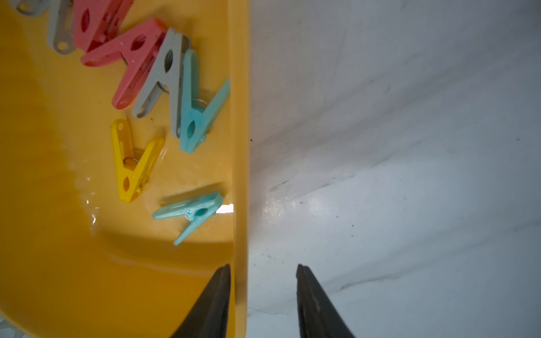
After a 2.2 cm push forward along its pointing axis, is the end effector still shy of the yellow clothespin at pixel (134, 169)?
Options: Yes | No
Yes
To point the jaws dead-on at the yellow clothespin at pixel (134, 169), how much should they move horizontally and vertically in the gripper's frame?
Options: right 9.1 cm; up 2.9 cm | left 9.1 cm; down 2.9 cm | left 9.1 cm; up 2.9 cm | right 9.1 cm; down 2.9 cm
left 9.1 cm; up 2.9 cm
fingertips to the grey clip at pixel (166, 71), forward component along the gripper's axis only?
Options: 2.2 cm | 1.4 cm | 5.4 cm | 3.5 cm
5.4 cm
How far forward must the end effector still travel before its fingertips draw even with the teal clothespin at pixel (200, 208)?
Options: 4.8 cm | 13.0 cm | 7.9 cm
4.8 cm
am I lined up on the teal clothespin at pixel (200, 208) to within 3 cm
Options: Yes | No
No
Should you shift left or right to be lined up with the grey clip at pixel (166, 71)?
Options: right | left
left
